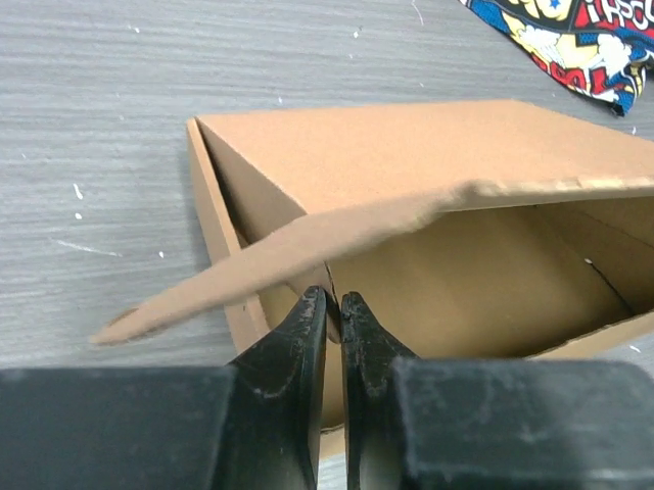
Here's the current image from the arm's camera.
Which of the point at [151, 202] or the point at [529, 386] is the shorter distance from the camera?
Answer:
The point at [529, 386].
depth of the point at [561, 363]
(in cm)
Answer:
Approx. 3.4 centimeters.
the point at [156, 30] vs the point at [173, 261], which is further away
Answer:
The point at [156, 30].
